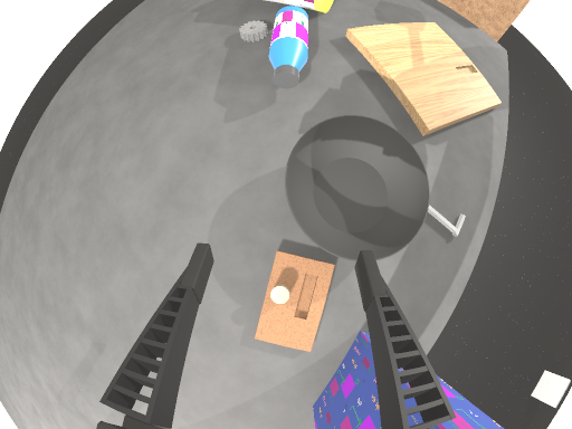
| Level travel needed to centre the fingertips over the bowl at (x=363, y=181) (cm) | 9.2 centimetres |
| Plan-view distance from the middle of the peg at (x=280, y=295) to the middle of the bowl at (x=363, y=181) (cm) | 12.5 centimetres |
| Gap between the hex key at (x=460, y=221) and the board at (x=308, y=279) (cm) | 11.6 centimetres |
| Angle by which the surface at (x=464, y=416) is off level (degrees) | 90° |
